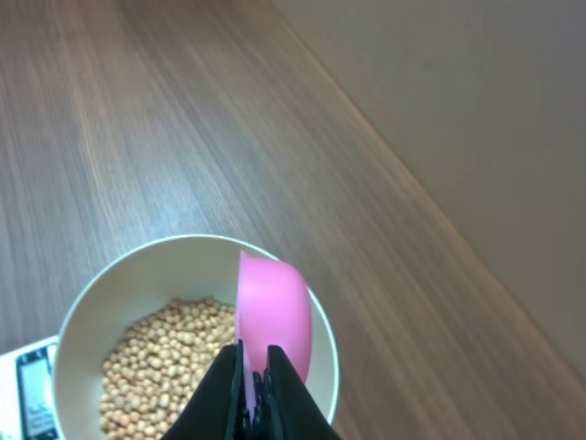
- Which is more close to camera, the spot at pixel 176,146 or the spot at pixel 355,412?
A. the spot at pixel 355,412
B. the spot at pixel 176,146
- A. the spot at pixel 355,412
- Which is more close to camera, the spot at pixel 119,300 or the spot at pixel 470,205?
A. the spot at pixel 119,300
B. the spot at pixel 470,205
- A. the spot at pixel 119,300
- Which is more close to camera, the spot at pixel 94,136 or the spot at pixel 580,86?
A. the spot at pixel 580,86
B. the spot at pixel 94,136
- A. the spot at pixel 580,86
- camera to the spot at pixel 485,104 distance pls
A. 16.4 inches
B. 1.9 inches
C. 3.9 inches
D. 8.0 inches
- A. 16.4 inches
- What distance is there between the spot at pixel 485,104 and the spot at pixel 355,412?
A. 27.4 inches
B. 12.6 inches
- B. 12.6 inches
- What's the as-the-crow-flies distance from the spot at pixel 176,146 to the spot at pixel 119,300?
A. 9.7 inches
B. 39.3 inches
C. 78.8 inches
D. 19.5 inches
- A. 9.7 inches
